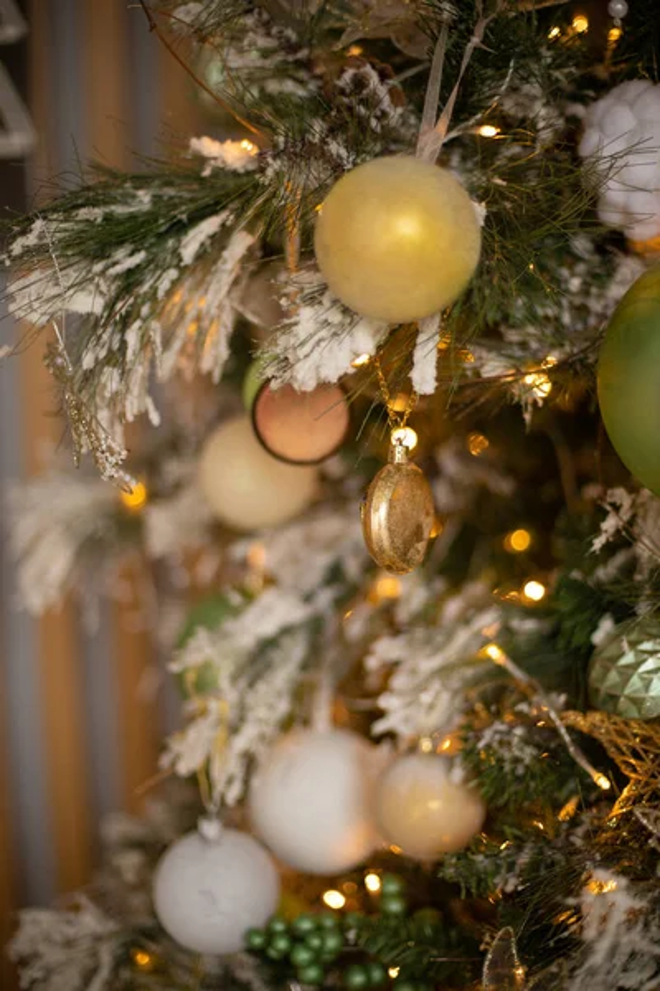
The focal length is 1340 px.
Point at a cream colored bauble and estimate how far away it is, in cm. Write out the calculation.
Location: (398, 238)
Edges: (344, 303), (452, 175)
Size in the image = √((452 − 344)² + (303 − 175)²) = 167 px
True size ≈ 7.6 cm
Distance = focal length × true size / size in the image = 1340 × 7.6 / 167 = 61.0 cm
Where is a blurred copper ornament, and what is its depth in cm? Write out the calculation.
Location: (301, 422)
Edges: (253, 420), (347, 423)
Size in the image = √((347 − 253)² + (423 − 420)²) = 94 px
True size ≈ 5.2 cm
Distance = focal length × true size / size in the image = 1340 × 5.2 / 94 = 74.1 cm
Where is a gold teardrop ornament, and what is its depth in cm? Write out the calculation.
Location: (398, 512)
Edges: (396, 573), (400, 431)
Size in the image = √((400 − 396)² + (573 − 431)²) = 142 px
True size ≈ 7.1 cm
Distance = focal length × true size / size in the image = 1340 × 7.1 / 142 = 67.0 cm
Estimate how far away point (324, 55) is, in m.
0.709
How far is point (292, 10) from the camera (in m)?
0.713
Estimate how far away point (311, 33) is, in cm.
70.4
